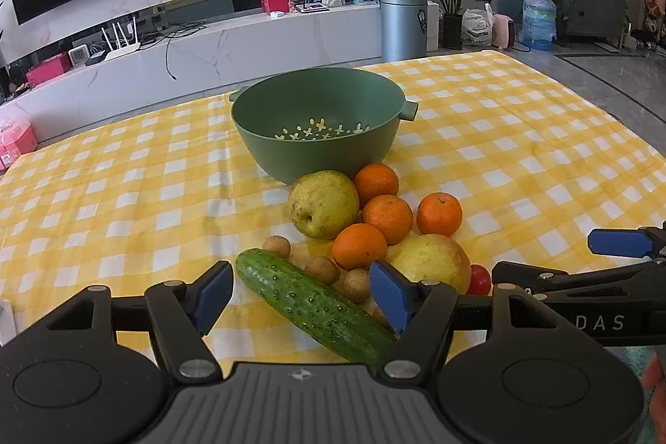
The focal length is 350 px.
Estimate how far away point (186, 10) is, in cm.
173.0
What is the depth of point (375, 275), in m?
0.135
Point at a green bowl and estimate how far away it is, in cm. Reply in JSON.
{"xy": [313, 120], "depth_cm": 48.7}
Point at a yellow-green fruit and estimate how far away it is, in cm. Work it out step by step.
Location: (324, 200)
Edge pixels: (290, 214), (358, 197)
Size in the image = √((358 − 290)² + (214 − 197)²) = 70 px
True size ≈ 6.2 cm
Depth = focal length × true size ÷ size in the image = 350 × 6.2 ÷ 70 = 31.0 cm
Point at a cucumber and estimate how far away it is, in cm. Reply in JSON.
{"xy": [308, 303], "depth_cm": 23.4}
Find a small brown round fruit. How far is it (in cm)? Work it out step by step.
Location: (321, 267)
Edge pixels: (309, 261), (338, 278)
Size in the image = √((338 − 309)² + (278 − 261)²) = 34 px
True size ≈ 2.7 cm
Depth = focal length × true size ÷ size in the image = 350 × 2.7 ÷ 34 = 27.8 cm
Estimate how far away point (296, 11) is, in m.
1.729
